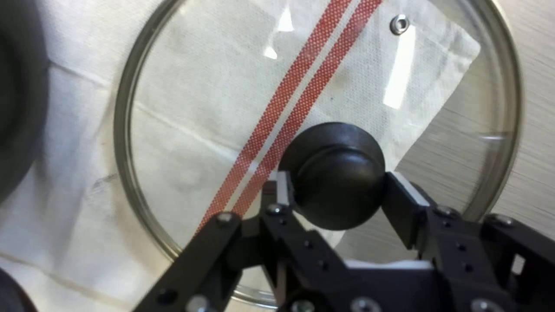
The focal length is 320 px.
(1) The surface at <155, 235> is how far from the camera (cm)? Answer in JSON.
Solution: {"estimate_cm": 22.5}
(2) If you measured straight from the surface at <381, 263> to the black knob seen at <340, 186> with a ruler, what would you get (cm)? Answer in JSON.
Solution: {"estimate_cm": 13.1}
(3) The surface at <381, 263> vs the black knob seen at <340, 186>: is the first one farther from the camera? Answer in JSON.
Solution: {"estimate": true}
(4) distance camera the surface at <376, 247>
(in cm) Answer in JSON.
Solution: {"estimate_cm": 24.5}
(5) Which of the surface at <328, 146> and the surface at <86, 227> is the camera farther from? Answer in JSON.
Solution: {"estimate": "surface at <86, 227>"}
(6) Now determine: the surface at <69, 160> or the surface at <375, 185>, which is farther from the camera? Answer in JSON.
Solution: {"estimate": "surface at <69, 160>"}
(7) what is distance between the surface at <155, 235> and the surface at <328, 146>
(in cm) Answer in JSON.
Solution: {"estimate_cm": 14.3}
